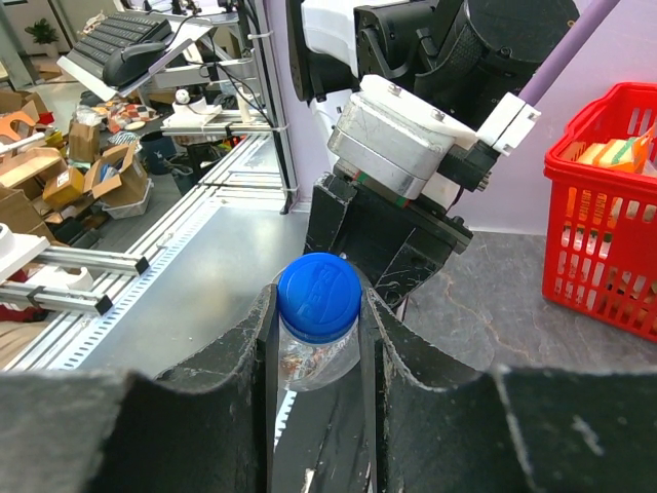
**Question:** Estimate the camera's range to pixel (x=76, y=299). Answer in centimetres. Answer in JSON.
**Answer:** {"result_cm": 70.4}

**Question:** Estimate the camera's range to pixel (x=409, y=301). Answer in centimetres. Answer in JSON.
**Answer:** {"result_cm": 64.5}

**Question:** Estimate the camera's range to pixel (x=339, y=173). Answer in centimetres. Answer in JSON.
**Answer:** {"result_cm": 20.7}

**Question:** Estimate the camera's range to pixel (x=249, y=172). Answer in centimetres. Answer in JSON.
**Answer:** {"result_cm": 107.8}

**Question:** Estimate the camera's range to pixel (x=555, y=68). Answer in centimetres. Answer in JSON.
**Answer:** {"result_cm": 13.8}

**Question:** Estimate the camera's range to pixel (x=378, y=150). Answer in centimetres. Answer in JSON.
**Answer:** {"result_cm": 15.1}

